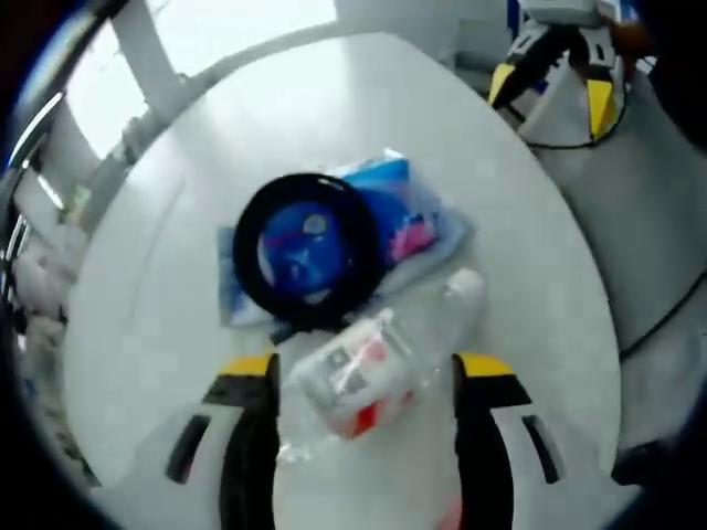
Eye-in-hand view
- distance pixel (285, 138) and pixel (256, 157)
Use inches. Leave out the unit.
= 2.1
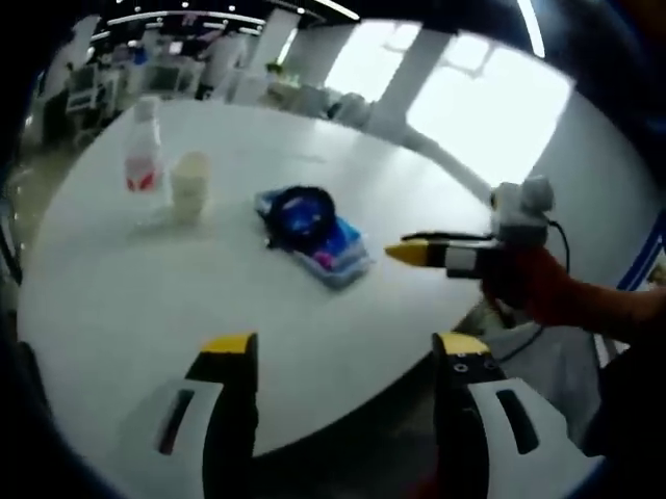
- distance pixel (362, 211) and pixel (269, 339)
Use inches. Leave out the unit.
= 14.2
